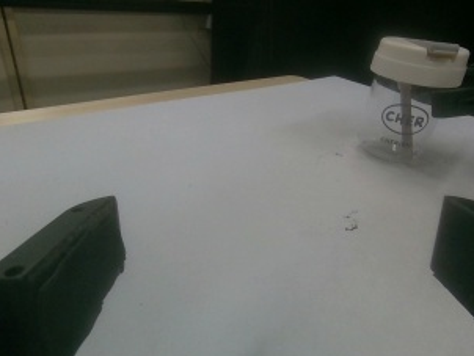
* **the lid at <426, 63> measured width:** 1.5 inches.
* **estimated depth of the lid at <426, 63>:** 11.7 inches.
